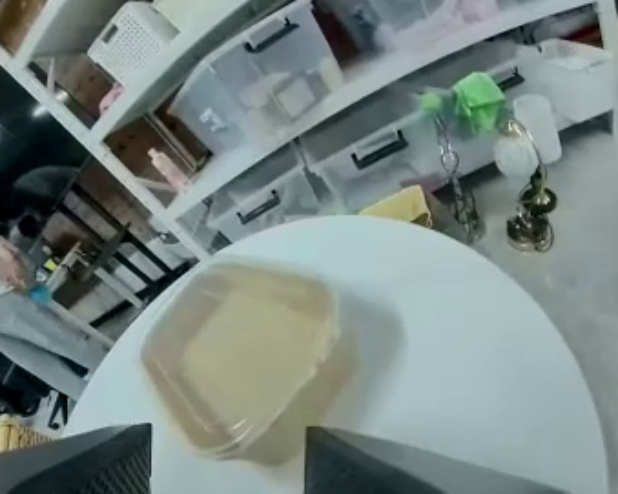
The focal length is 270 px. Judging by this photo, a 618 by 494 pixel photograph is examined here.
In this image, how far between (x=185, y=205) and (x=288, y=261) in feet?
2.804

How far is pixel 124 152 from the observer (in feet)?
4.442

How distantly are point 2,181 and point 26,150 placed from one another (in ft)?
1.013

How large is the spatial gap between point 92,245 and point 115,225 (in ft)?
1.940

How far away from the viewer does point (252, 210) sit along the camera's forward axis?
97.5 centimetres

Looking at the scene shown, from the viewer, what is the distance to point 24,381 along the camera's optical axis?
3.304 ft

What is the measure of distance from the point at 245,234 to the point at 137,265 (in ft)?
4.233

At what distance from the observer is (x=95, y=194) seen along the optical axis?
4.854 ft

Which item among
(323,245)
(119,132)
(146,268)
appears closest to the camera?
(323,245)

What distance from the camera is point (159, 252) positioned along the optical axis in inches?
70.36

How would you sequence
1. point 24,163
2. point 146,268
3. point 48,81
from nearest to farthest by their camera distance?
point 48,81 → point 24,163 → point 146,268

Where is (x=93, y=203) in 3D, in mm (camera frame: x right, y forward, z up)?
(-1155, 1235, 294)

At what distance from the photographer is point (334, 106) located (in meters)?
0.840

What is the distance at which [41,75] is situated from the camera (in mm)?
735

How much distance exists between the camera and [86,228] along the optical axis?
1301 mm

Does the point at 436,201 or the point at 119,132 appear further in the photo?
the point at 119,132

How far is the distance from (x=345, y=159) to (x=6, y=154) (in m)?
1.543

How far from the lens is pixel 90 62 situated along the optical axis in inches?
41.27

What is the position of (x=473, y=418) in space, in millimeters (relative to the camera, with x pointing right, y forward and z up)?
(85, 117, -77)

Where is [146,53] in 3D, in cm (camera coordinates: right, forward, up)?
(-47.1, 72.9, 66.1)

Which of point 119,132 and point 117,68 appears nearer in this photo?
point 117,68

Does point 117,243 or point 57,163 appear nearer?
point 57,163

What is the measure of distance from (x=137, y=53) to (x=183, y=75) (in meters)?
0.270
